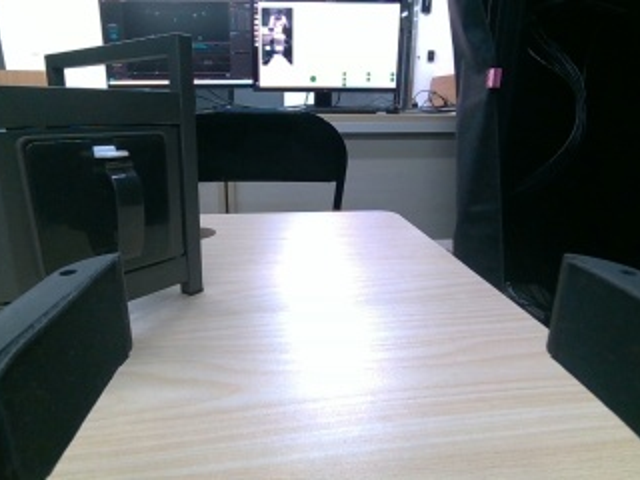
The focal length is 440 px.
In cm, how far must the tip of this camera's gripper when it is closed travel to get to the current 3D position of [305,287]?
10.2

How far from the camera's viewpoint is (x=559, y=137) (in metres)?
1.248

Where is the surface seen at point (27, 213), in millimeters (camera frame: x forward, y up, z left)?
(133, 9, 93)

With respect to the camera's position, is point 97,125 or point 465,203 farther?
point 465,203

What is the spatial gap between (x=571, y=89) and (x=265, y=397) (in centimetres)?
136.9

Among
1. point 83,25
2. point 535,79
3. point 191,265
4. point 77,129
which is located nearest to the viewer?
point 77,129

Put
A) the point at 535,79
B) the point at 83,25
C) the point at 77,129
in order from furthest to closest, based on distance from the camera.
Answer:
1. the point at 83,25
2. the point at 535,79
3. the point at 77,129

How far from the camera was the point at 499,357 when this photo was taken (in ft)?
0.501

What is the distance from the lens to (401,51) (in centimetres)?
180.8

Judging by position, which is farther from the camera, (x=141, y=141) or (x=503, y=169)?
(x=503, y=169)

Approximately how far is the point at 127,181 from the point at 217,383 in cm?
7.2

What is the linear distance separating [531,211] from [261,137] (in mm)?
879

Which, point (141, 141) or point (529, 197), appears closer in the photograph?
point (141, 141)

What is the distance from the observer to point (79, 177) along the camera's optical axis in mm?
141

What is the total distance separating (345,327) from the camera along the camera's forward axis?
0.171 metres

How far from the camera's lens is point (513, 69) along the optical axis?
1.245 m

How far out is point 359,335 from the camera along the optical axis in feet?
0.543

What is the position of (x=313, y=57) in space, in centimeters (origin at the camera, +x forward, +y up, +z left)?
(179.3, 75.4, 3.1)

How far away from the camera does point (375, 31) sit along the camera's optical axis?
1776mm

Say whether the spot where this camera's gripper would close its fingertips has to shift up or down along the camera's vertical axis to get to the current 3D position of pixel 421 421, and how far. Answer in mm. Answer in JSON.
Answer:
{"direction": "down", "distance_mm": 42}

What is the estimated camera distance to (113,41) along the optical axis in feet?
5.658

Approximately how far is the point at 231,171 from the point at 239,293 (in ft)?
2.304

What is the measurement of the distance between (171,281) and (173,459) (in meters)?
0.096

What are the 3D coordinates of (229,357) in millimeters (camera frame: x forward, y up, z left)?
(148, -40, 31)

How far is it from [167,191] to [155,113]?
3.1 centimetres

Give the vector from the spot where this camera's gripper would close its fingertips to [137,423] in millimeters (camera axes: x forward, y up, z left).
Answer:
(0, -42, 52)

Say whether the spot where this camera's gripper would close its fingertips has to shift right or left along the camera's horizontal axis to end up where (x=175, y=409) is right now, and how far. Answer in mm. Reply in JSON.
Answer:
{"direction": "left", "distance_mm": 44}
